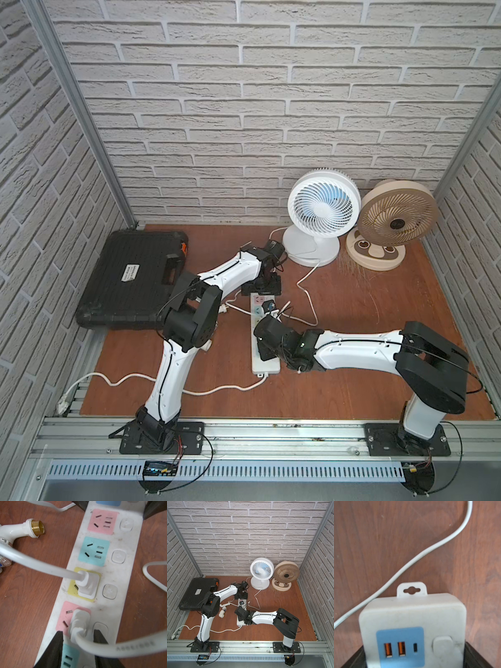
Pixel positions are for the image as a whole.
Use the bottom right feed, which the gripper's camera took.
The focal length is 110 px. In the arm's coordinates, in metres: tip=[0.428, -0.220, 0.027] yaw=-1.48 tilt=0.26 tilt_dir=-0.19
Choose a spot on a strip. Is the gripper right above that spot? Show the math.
Strip: pixel (413, 613)
Going straight down, the gripper lands at: (417, 643)
Error right in the image ≈ -0.004 m
Error up in the image ≈ 0.035 m
Image right, in the arm's axes = (cos(yaw), sin(yaw)) = (cos(-1.48), sin(-1.48)) = (0.091, -0.996)
Image up, in the arm's axes = (-sin(yaw), cos(yaw)) = (0.996, 0.091)
Move = error right * image right + error up * image up = -0.004 * (0.091, -0.996) + 0.035 * (0.996, 0.091) = (0.034, 0.007) m
New position = tip + move = (0.428, -0.220) + (0.034, 0.007) = (0.462, -0.213) m
Distance to move = sqrt(0.034^2 + 0.007^2) = 0.035 m
Lined up (within 0.02 m)? 0.035 >= 0.02, so no
